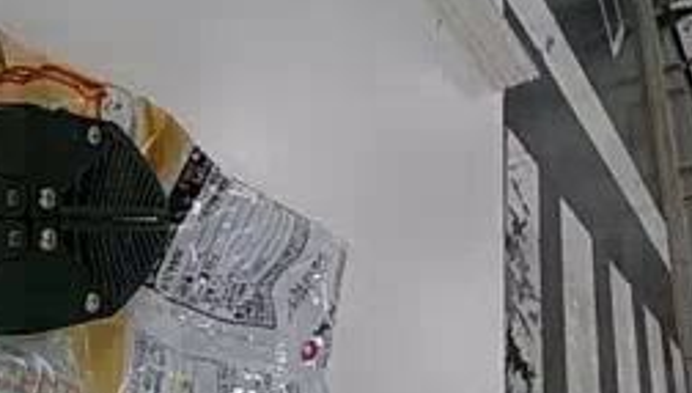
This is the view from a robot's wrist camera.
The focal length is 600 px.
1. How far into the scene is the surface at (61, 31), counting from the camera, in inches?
The camera is 9.7 inches from the surface at (61, 31).
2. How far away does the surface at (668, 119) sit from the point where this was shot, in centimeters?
Maybe 656.9 centimeters.
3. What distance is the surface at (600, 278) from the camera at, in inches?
The camera is 143.8 inches from the surface at (600, 278).
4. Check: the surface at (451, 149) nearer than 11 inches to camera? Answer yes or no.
no
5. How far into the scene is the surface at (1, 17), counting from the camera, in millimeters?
Maybe 227 millimeters.
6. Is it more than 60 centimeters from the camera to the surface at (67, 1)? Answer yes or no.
no
